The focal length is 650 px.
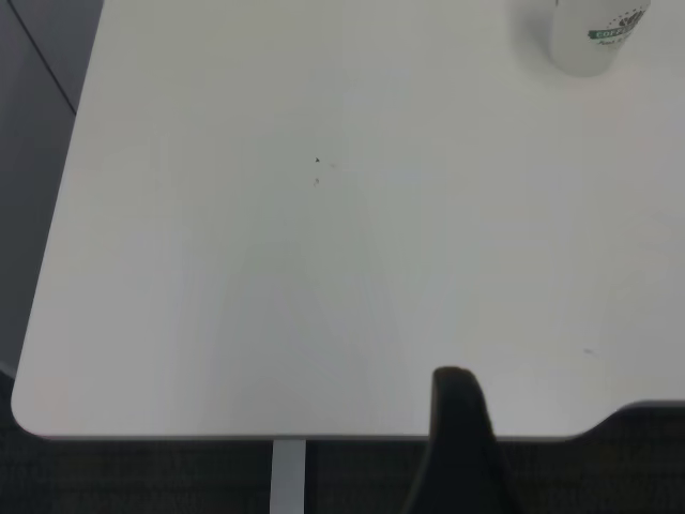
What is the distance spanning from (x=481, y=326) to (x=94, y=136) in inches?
14.97

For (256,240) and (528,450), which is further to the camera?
(528,450)

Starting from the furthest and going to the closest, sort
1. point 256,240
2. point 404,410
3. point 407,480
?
point 407,480 → point 256,240 → point 404,410

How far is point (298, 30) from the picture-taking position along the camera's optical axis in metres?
0.643

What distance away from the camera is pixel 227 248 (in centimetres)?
54.0

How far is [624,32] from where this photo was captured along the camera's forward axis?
55.2 centimetres

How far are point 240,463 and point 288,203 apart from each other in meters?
0.887

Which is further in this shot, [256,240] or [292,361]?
[256,240]

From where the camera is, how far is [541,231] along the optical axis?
1.754 feet

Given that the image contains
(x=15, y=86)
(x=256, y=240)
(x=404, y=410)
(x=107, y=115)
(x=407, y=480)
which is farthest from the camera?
(x=407, y=480)

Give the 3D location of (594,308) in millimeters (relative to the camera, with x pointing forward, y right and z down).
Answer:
(504, 187, 34)

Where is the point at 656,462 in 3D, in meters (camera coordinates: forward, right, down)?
(1.265, 0.586, 0.377)

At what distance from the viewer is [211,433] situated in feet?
1.560

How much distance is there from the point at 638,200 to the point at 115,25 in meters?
0.517

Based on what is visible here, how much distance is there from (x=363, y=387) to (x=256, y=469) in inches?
35.23

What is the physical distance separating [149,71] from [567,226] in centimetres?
40.8

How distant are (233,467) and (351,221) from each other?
90.4cm

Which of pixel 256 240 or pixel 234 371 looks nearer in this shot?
pixel 234 371

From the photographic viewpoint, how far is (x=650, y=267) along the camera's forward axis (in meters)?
0.517

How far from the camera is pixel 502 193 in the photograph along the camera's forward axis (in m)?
0.552

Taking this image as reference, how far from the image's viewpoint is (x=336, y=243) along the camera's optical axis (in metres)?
0.538

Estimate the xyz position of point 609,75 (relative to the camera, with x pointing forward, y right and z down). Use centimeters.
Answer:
(60.2, 23.6, -17.3)

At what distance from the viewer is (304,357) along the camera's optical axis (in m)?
0.497
